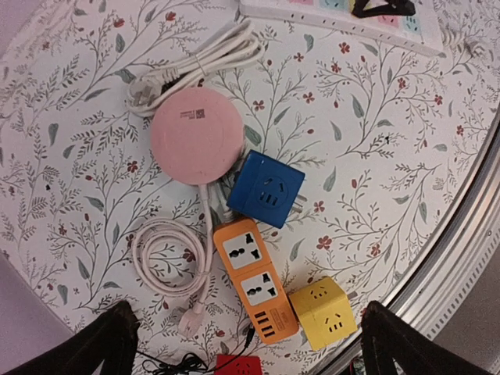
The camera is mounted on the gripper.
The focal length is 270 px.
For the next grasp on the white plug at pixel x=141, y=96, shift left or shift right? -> left
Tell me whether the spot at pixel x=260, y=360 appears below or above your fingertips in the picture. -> below
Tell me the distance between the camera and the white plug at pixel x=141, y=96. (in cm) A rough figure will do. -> 26
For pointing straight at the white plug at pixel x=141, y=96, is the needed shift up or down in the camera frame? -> up
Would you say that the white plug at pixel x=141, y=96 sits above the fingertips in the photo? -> yes
